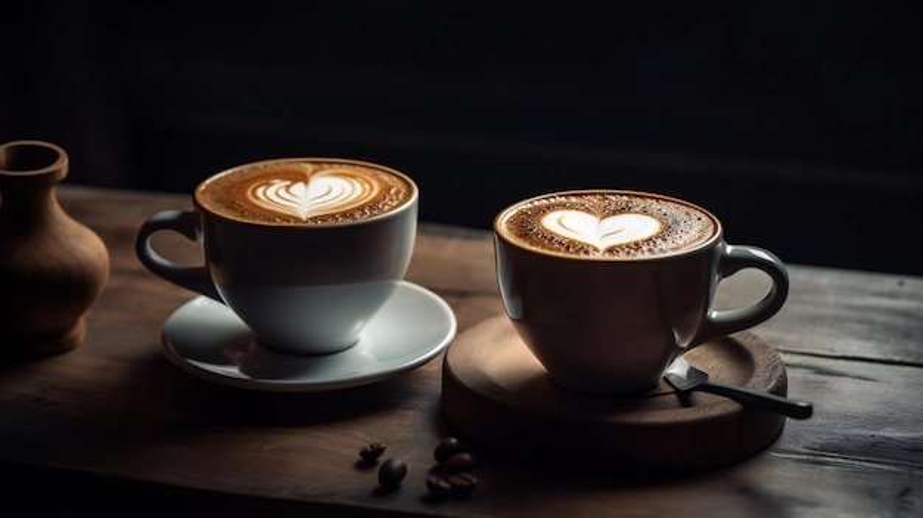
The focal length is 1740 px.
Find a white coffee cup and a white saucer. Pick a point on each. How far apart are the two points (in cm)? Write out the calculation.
White coffee cup: at (621, 285), depth ≈ 73.0 cm
White saucer: at (273, 371), depth ≈ 81.4 cm
Difference across the image ≈ 16.0 cm
Depth difference = 81.4 - 73.0 = 8.4 cm
Straight-line distance = √(difference across the image² + depth difference²) = √(16.0² + 8.4²) = 18.1 cm
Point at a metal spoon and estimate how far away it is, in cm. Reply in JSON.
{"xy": [735, 393], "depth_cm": 75.6}
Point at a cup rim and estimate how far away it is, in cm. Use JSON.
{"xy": [606, 257], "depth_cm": 73.4}
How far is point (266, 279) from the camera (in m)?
0.80
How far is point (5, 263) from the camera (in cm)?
82.9
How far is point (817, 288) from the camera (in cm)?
96.2
